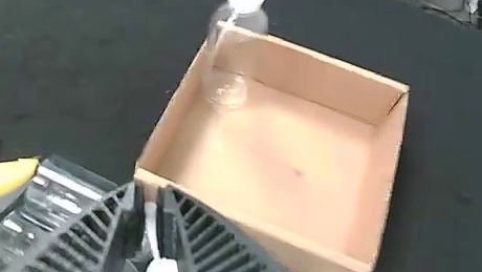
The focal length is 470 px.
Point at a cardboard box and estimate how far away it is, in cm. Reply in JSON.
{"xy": [297, 165], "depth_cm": 38.2}
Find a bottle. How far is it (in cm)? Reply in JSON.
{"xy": [224, 84], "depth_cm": 39.9}
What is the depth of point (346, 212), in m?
0.36
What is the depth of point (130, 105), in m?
0.39
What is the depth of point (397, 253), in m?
0.34
